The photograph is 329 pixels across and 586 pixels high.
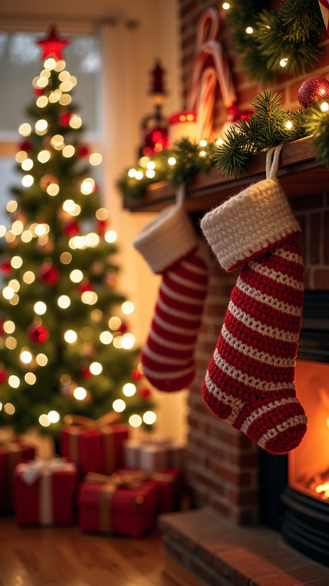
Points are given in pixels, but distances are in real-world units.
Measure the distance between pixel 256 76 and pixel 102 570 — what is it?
1.63m

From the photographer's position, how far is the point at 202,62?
2.22 meters

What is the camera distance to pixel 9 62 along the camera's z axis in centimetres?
340

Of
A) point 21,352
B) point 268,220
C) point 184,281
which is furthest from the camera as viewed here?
point 21,352

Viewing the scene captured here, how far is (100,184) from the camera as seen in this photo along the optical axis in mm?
3471

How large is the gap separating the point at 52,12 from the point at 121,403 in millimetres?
2155

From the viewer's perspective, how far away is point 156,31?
3.54 metres

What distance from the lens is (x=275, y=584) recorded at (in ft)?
5.25

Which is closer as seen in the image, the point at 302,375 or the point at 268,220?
the point at 268,220

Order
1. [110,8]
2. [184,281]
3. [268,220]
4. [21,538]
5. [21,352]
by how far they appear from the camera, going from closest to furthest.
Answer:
[268,220], [184,281], [21,538], [21,352], [110,8]

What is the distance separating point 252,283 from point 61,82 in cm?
196

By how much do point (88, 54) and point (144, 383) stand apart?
1905mm

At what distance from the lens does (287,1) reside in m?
1.53

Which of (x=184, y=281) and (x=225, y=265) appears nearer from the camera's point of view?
(x=225, y=265)

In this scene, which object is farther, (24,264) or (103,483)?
(24,264)

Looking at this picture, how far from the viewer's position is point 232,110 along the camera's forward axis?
1.98 meters

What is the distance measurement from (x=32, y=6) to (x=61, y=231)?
135 cm

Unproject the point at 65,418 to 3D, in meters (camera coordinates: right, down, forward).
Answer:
(-0.44, 0.55, 2.71)

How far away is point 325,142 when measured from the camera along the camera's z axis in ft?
3.83

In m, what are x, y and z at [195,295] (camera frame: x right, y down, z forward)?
(0.10, 0.01, 1.92)

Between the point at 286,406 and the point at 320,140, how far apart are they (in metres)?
0.55

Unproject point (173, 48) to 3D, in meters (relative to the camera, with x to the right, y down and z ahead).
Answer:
(0.05, -1.32, 3.33)

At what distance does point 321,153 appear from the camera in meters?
1.18
